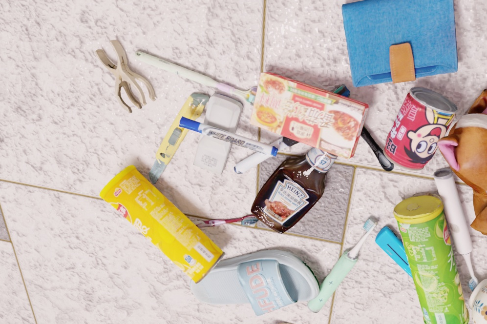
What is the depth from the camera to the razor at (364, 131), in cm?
62.7
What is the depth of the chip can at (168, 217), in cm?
73.4
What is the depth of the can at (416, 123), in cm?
58.8
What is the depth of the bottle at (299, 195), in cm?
67.2
